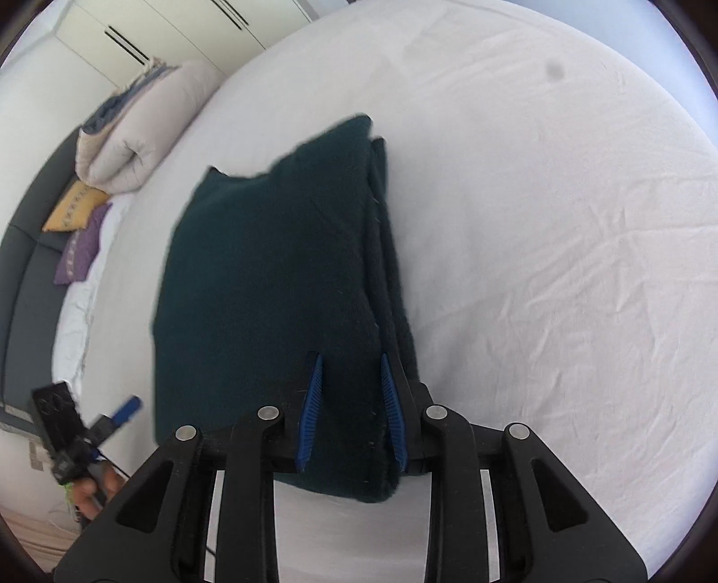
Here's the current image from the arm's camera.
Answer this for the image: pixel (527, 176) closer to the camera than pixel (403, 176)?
yes
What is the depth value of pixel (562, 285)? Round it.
14 centimeters
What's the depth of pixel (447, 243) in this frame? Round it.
19 centimeters
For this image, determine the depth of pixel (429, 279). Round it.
19 centimeters
